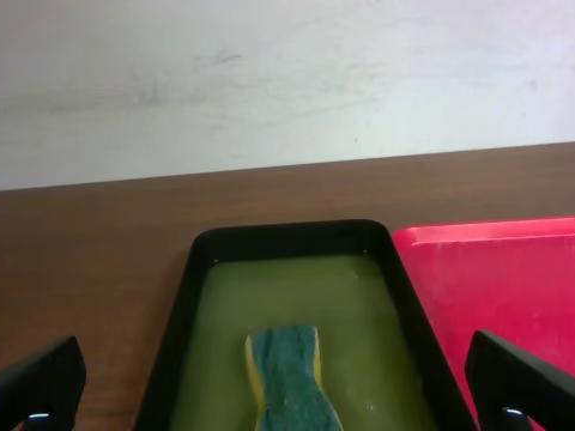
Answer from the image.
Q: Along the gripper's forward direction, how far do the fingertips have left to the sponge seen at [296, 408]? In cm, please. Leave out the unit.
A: 9.0
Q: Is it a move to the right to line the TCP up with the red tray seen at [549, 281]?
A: yep
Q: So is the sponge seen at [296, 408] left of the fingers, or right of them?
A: right
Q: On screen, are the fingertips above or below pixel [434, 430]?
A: above
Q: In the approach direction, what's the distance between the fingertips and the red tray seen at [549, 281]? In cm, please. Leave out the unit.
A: 22.0
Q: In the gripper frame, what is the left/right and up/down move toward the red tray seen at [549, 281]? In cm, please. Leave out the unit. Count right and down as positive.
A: 24.8, 13.6
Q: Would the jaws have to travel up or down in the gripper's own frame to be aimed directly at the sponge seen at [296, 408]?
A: down
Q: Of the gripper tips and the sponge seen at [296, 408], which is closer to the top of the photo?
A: the gripper tips
